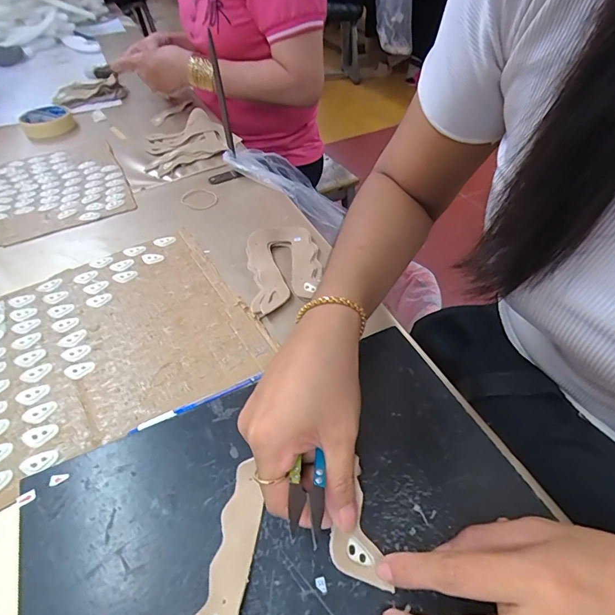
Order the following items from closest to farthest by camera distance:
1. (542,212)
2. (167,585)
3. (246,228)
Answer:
(542,212) < (167,585) < (246,228)

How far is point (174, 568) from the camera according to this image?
0.780 ft

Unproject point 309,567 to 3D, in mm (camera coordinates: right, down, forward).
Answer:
(1, 151, 237)

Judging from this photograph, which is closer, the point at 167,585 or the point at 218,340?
the point at 167,585

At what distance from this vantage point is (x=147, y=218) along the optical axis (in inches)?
20.51

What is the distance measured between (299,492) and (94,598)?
0.429 ft

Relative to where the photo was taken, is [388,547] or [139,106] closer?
[388,547]

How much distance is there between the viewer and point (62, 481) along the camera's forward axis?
27.3cm

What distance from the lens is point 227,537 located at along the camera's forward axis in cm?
24.7

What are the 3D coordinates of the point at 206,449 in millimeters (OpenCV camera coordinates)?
(-71, 100, 286)

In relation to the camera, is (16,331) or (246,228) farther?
(246,228)

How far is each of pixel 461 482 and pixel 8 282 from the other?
485 mm

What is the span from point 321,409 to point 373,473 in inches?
2.99

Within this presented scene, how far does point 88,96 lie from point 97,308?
61.2 cm

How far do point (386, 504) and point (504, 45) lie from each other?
0.914ft

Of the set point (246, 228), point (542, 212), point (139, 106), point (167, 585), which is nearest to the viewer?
point (542, 212)

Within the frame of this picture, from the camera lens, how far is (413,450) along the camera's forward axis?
284mm

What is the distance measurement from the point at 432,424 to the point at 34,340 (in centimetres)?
36.5

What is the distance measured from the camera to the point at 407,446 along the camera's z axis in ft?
0.94

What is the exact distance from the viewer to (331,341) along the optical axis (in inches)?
9.58

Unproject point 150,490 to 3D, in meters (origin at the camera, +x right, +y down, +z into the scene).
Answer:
(-0.104, 0.121, 0.268)

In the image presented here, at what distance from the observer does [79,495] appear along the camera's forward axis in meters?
0.27

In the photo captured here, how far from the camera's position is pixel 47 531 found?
25.3 cm
